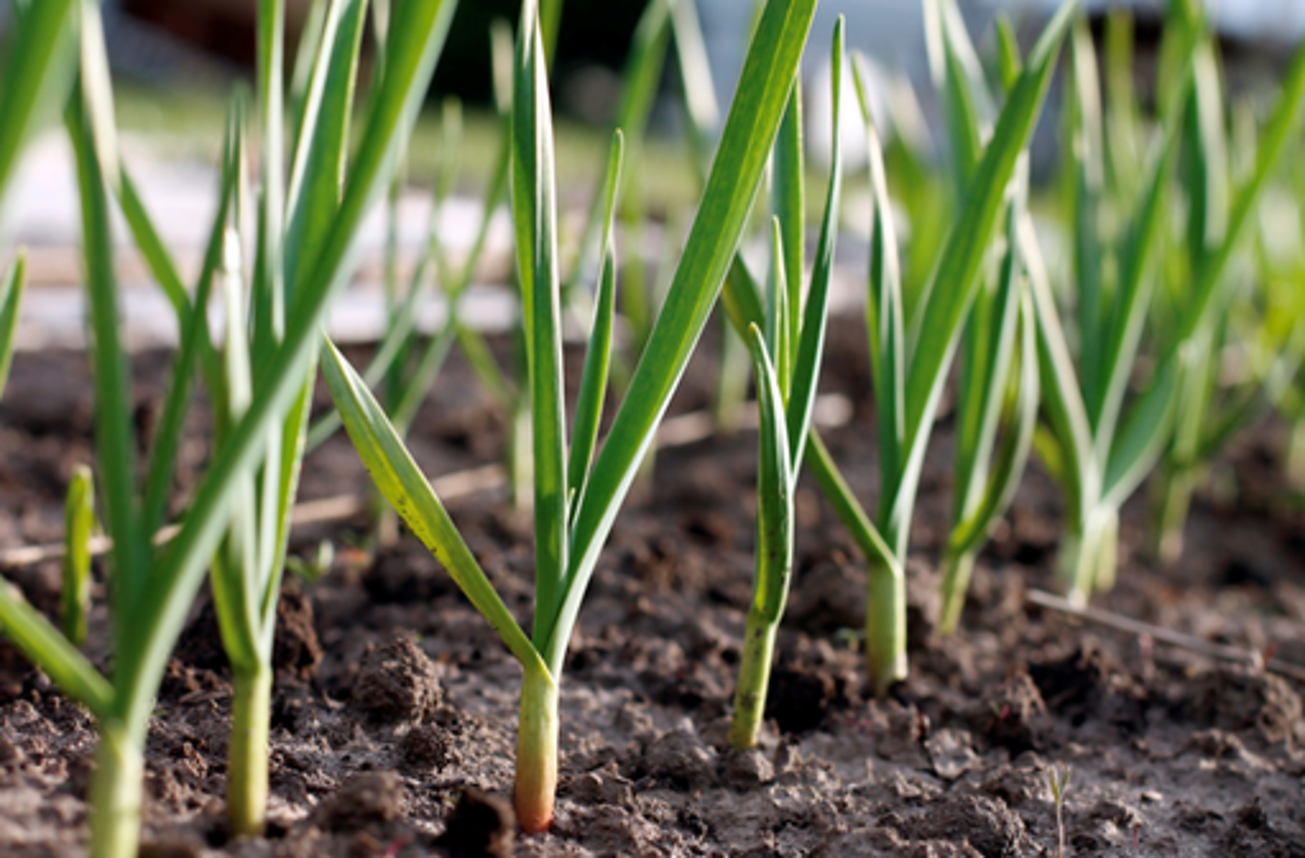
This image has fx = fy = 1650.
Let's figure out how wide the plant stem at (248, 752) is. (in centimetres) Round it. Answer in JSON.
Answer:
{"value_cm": 1}
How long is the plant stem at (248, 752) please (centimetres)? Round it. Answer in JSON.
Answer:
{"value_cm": 4}
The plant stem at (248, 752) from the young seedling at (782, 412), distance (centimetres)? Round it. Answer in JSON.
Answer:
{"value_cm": 16}
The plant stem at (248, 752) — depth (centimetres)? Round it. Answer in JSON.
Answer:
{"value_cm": 40}
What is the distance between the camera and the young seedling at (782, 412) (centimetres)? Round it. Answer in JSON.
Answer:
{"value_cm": 43}
